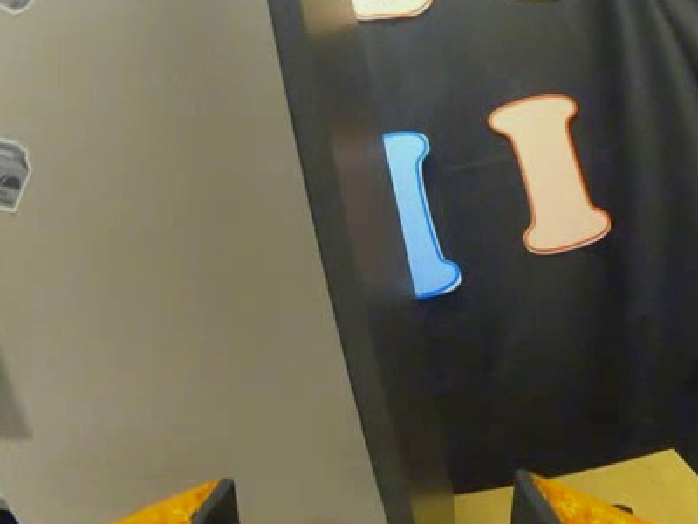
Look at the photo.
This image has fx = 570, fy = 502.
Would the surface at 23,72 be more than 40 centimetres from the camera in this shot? No
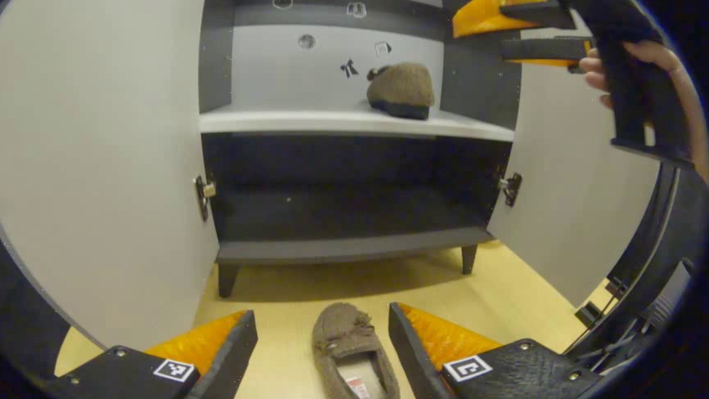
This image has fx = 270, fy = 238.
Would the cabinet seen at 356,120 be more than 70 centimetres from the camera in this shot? No
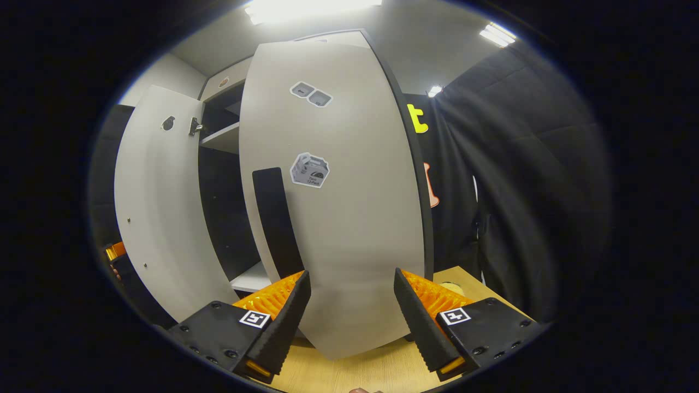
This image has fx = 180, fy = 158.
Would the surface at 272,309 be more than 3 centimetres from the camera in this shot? Yes
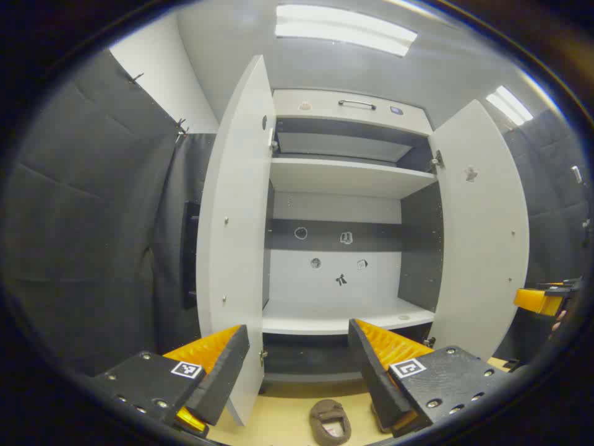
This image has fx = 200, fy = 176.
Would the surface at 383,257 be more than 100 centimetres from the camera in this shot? No
